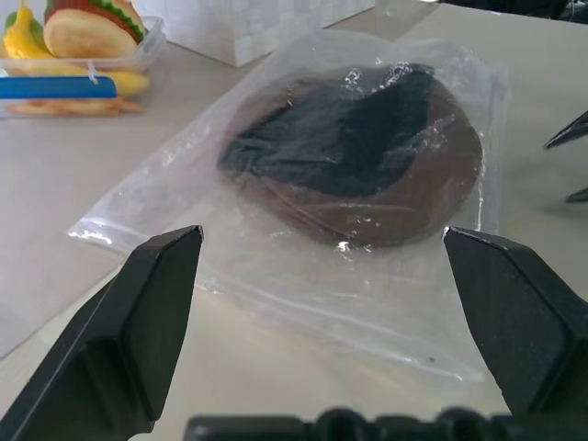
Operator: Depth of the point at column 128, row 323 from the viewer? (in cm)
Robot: 6.1 cm.
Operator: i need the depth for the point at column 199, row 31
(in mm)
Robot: 457 mm.
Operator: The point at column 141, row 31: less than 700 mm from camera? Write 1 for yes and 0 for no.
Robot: 1
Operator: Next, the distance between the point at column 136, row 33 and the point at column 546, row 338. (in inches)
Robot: 17.0 in.
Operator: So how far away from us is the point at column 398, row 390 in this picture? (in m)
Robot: 0.163 m.
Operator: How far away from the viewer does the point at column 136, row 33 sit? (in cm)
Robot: 37.3 cm.
